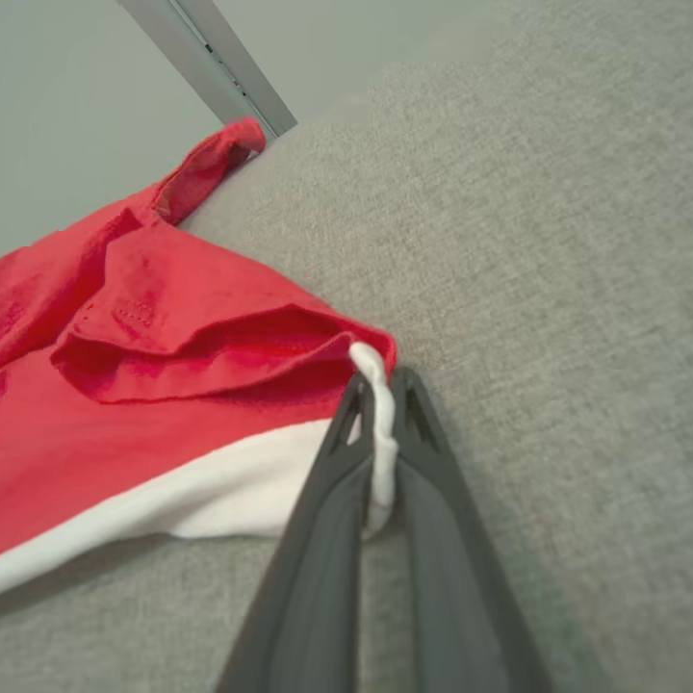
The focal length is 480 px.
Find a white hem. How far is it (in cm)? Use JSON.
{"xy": [375, 423], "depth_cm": 8.5}
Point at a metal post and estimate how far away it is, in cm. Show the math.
Position in the image: (204, 62)
Endpoints: (186, 80), (237, 36)
Size in the image = √((237 - 186)² + (80 - 36)²) = 67 px
True size ≈ 7.0 cm
Distance = focal length · true size / size in the image = 480 · 7.0 / 67 = 50.1 cm
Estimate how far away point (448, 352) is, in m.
0.109
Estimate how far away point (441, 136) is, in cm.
15.9
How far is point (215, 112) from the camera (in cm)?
52.8
